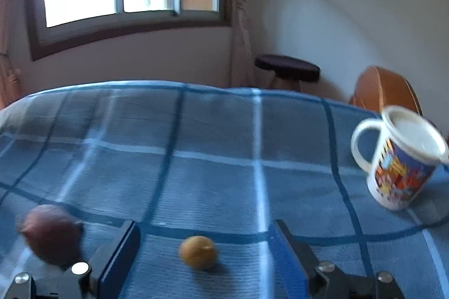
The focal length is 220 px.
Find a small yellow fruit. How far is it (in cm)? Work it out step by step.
Position in the image: (198, 252)
Edge pixels: (178, 253), (217, 253)
Size in pixels = 217 - 178 = 39 px
Actual size: about 2.8 cm
Distance = focal length * actual size / size in pixels = 220 * 2.8 / 39 = 15.8 cm
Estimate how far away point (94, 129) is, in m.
0.28
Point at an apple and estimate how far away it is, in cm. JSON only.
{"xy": [50, 238], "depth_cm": 12.5}
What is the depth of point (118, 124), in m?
0.28
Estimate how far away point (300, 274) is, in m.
0.07
